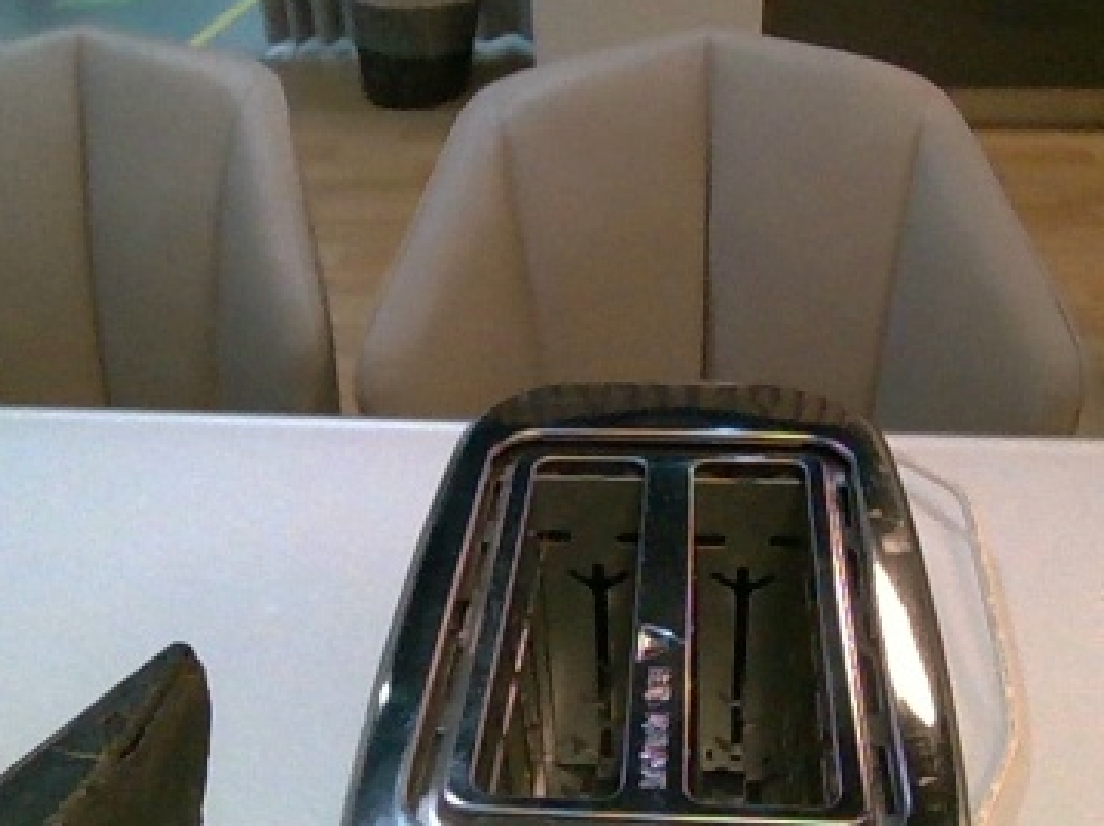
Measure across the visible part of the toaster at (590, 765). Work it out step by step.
Real size ≈ 15.3 cm
Endpoints: (353, 765), (960, 765)
Size in the image = 960 - 353 = 607 px
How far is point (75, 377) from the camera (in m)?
1.02
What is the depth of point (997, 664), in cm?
59.6
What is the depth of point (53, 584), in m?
0.67
